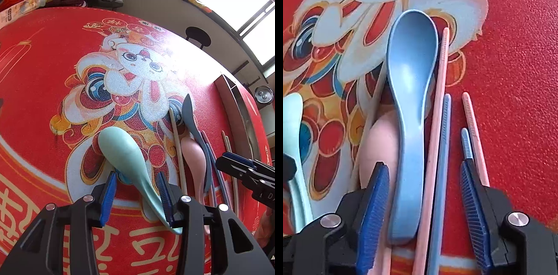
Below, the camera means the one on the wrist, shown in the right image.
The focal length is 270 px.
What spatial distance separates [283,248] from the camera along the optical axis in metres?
0.075

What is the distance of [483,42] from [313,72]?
0.476 ft

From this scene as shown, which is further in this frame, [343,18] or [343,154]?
[343,18]

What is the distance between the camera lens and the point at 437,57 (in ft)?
0.576

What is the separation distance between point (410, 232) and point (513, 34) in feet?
0.465

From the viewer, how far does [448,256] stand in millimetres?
141

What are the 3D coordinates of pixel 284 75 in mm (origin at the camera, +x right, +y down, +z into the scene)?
(-133, -57, 230)

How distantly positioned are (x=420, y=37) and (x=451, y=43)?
2.4cm

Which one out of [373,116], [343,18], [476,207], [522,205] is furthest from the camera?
[343,18]

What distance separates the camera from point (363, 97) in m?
0.189

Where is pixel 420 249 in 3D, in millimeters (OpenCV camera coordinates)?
(0, 64, 141)

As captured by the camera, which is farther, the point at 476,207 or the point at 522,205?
the point at 522,205

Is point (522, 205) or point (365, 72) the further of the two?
point (365, 72)

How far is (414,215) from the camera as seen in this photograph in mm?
142

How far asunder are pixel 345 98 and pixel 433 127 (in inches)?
3.07

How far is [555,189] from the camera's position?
0.430ft

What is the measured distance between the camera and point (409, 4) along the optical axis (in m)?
0.200

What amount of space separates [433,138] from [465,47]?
0.068 metres

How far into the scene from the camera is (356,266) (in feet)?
0.227

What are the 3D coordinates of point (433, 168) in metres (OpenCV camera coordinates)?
(0.007, 0.018, 0.151)

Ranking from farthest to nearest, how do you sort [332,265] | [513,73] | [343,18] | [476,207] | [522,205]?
[343,18]
[513,73]
[522,205]
[476,207]
[332,265]

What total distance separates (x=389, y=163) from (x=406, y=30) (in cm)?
8.5

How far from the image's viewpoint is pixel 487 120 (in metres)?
0.155
